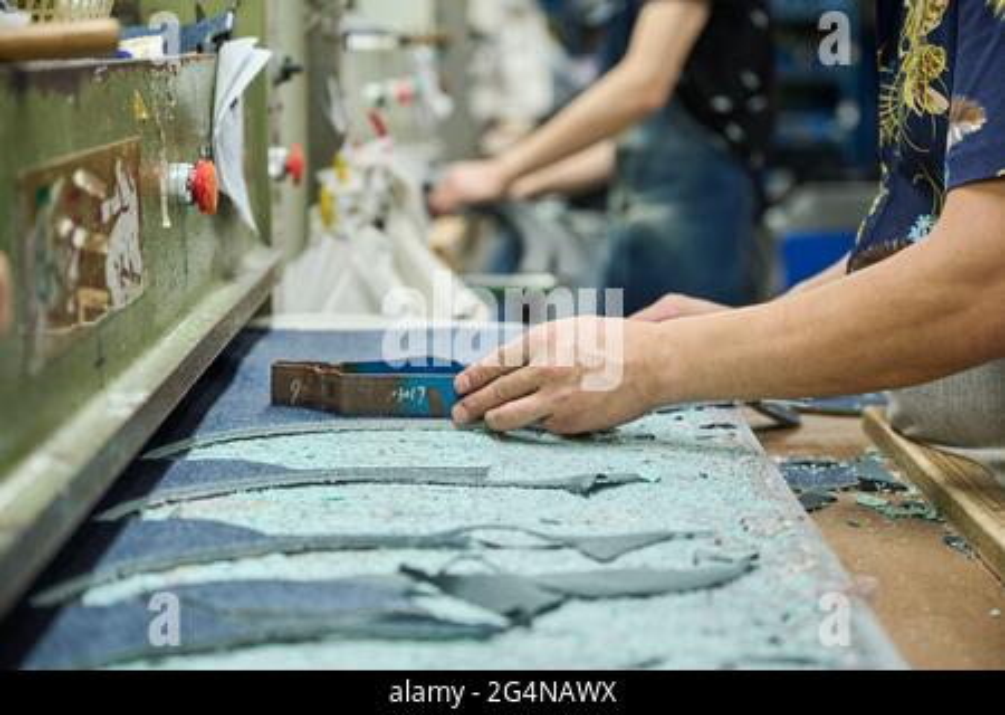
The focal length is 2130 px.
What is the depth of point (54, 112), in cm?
173.9
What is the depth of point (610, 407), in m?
2.09
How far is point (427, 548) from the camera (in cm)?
180.3
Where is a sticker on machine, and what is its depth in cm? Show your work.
Position in the image: (81, 244)
Opposite edges: (39, 369), (101, 148)
Size in pixels = √((101 − 39)² + (369 − 148)²) = 230 px
True size ≈ 19.2 cm
Distance from the camera = focal length × true size ÷ size in pixels = 2130 × 19.2 ÷ 230 = 177.8 cm
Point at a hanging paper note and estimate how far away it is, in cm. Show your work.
Position in the image: (233, 119)
Opposite edges: (237, 41), (242, 220)
Size in pixels = √((242 − 237)² + (220 − 41)²) = 179 px
True size ≈ 19.8 cm
Distance from the camera = focal length × true size ÷ size in pixels = 2130 × 19.8 ÷ 179 = 235.6 cm
